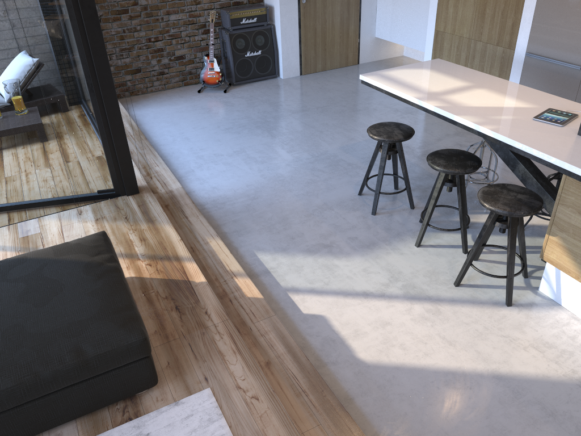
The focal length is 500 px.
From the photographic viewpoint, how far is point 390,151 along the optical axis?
3.82 meters

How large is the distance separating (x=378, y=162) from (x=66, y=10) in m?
2.84

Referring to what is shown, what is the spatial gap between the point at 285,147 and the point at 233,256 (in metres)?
2.00

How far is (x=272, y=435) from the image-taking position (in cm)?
215

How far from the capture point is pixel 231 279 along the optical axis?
3.21 meters

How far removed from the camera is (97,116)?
3.62m

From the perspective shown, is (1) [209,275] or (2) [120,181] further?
(2) [120,181]

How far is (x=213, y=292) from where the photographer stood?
3107 mm

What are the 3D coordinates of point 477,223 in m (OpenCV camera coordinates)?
(1.42, -0.02, 3.81)

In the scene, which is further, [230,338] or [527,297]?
[527,297]

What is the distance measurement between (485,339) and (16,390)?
2.34m

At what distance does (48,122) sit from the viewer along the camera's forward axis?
3.60m

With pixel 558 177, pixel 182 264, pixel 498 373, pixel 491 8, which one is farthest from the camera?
pixel 491 8

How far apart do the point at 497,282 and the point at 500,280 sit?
4 centimetres

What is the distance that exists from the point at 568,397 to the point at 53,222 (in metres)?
3.44

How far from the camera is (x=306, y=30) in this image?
22.5ft

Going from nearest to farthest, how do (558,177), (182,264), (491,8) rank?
1. (182,264)
2. (558,177)
3. (491,8)

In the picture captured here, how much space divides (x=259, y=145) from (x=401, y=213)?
6.04ft

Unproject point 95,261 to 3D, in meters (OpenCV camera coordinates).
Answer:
(-1.02, 0.19, 2.62)

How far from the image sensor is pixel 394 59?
7665mm

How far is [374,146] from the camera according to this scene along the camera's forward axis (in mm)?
5042

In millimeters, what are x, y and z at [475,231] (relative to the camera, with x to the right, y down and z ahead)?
(1369, 46, 3719)
